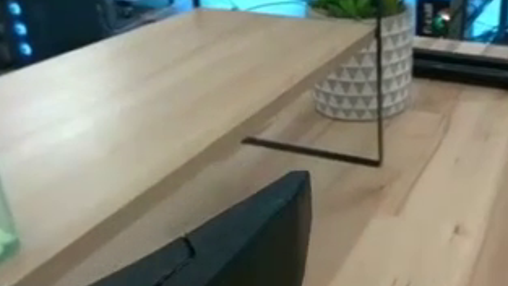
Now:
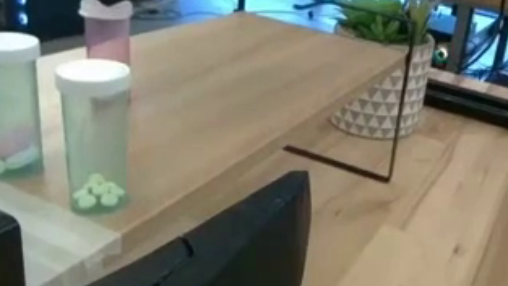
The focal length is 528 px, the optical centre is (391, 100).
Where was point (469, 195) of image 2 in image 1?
[469, 168]
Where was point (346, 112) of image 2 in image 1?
[329, 97]
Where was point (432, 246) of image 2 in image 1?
[430, 229]
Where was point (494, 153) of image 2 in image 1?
[494, 118]
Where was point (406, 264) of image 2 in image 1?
[402, 253]
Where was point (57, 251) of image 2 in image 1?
out of view
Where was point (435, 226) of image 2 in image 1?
[433, 207]
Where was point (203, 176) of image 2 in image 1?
[118, 202]
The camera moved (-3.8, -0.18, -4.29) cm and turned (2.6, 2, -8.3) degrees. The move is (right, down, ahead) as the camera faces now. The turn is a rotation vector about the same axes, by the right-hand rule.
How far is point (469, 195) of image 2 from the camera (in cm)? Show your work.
Match in image 1: (469, 168)
Lens distortion: small
With the camera's turn undone = (469, 168) rotated by (-2.6, -2, 8.3) degrees = (438, 201)
Parallax in x = 438 − 469 = -31 px
Pixels from centre = 438 − 391 = 47 px
Depth = (focal length × move right − pixels from centre × move ahead) ÷ parallax = (528 × (-3.8) − 47 × (-4.29)) ÷ (-31) = (-2006.4 − (-201.63)) ÷ (-31) = -1804.77 ÷ (-31) = 58.2 cm
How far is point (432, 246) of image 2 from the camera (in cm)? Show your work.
Match in image 1: (430, 229)
Lens distortion: small
With the camera's turn undone = (430, 229) rotated by (-2.6, -2, 8.3) degrees = (391, 257)
Parallax in x = 391 − 432 = -41 px
Pixels from centre = 391 − 391 = 0 px
Depth = (focal length × move right − pixels from centre × move ahead) ÷ parallax = (528 × (-3.8) − 0 × (-4.29)) ÷ (-41) = (-2006.4 − 0) ÷ (-41) = -2006.4 ÷ (-41) = 48.9 cm
